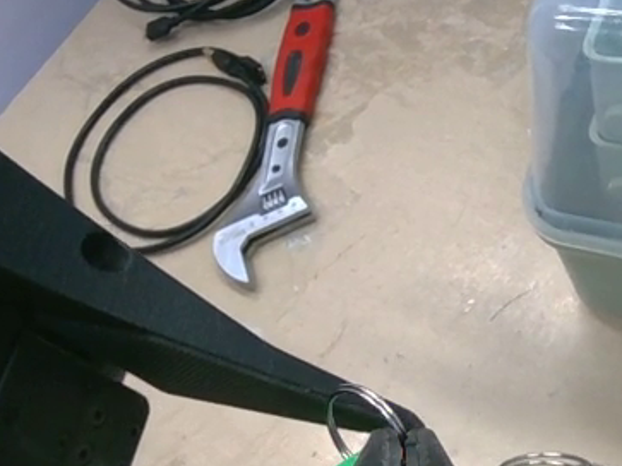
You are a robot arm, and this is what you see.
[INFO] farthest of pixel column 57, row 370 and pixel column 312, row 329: Pixel column 312, row 329.
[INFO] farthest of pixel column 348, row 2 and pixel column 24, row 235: Pixel column 348, row 2.
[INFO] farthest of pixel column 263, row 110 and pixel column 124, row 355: Pixel column 263, row 110.
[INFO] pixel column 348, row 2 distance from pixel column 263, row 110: 111 mm.
